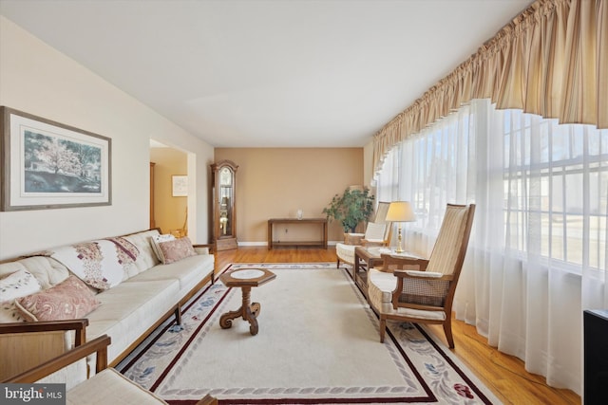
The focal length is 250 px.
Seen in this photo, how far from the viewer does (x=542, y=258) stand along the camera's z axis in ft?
5.61

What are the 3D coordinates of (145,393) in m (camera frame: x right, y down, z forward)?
(-0.67, 0.81, 1.07)

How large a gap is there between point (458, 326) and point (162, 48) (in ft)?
12.0

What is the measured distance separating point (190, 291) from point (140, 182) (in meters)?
1.72

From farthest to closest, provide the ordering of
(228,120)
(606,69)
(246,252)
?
1. (246,252)
2. (228,120)
3. (606,69)

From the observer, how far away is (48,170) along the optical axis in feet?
7.15

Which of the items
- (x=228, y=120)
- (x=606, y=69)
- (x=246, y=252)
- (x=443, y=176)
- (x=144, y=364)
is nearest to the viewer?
(x=606, y=69)

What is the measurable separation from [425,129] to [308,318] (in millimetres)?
2704

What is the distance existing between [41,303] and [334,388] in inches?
71.7

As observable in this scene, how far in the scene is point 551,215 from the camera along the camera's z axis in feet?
5.39

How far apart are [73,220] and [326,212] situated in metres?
4.76

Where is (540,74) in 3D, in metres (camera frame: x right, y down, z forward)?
(1.53, -0.83, 1.62)

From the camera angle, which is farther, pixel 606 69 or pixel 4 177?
pixel 4 177

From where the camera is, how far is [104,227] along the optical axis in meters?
2.78

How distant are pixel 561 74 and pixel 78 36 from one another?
3408 mm

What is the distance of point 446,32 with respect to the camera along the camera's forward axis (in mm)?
1933

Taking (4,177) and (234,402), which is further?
(4,177)

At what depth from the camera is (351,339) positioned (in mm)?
2152

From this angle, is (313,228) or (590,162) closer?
(590,162)

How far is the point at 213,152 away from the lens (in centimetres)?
626

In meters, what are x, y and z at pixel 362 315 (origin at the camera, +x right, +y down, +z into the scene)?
(0.61, 1.17, 2.61)

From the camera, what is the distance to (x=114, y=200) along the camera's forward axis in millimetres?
2936

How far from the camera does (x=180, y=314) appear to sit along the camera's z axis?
242cm
